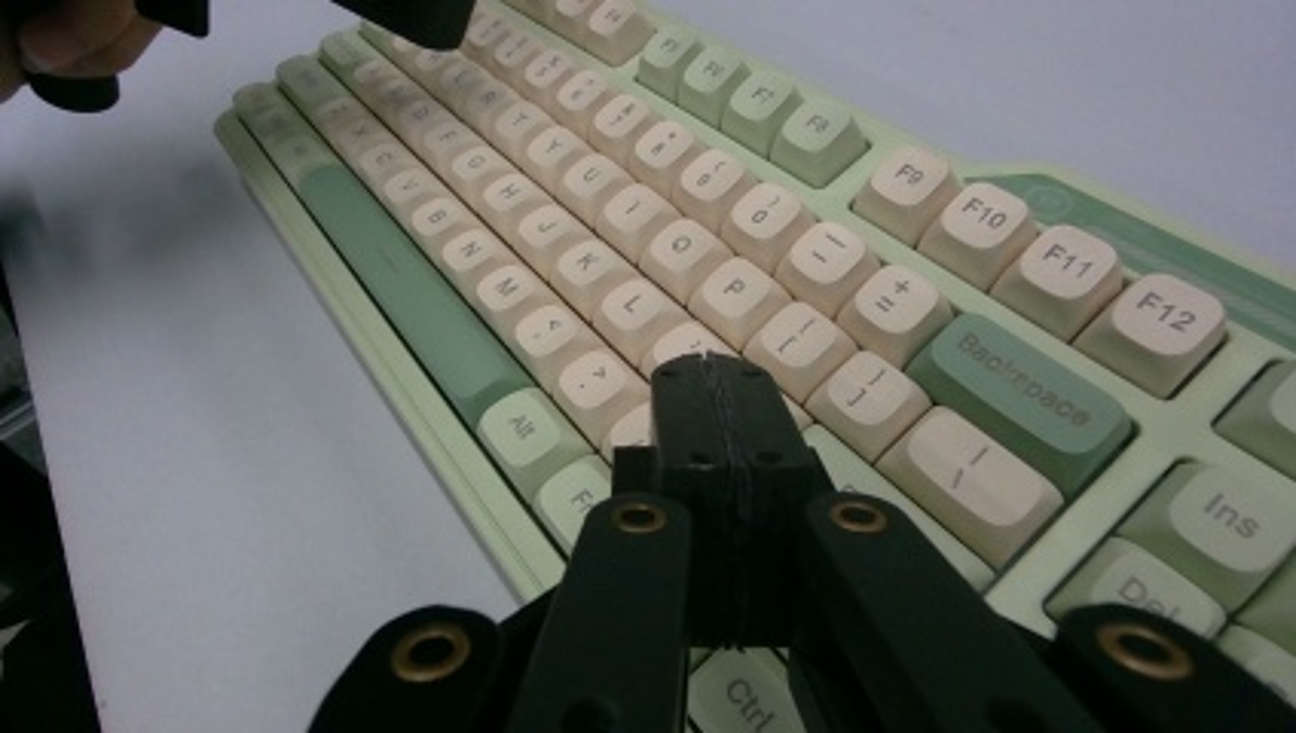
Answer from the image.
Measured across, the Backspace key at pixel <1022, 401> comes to 18 millimeters.
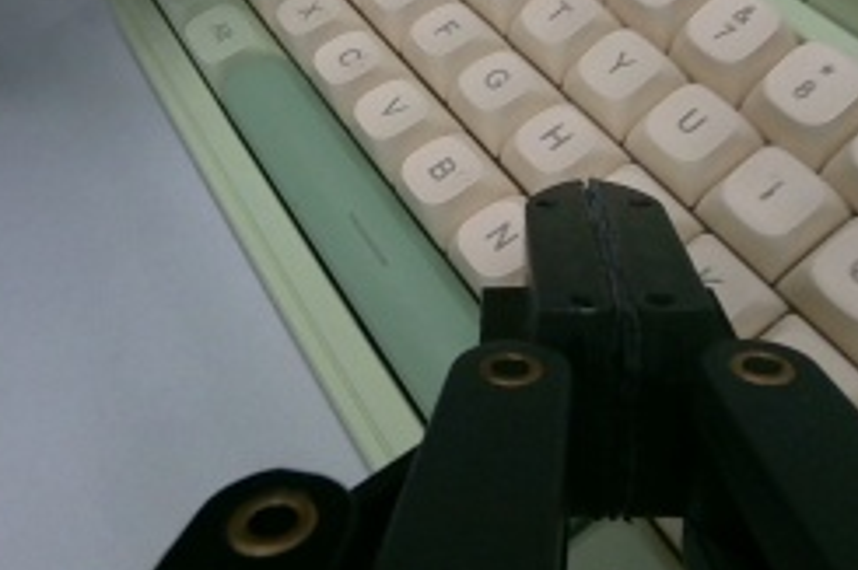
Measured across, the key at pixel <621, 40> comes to 16 millimeters.
